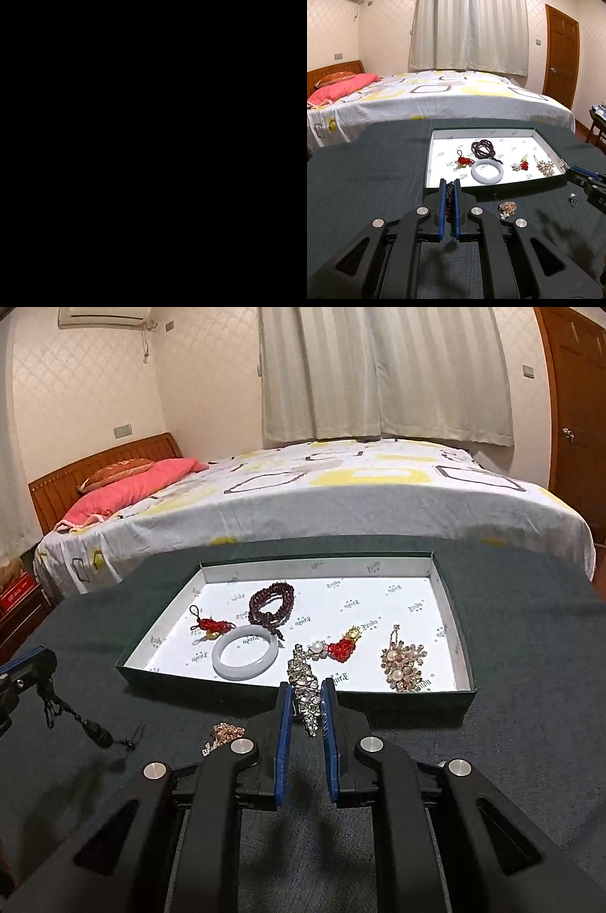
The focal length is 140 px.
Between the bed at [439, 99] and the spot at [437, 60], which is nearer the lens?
The bed at [439, 99].
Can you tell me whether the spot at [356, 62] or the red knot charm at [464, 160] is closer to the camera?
The red knot charm at [464, 160].
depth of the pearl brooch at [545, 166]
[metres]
Around 0.29 metres.
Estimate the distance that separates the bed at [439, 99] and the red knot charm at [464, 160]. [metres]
Around 0.37 metres.
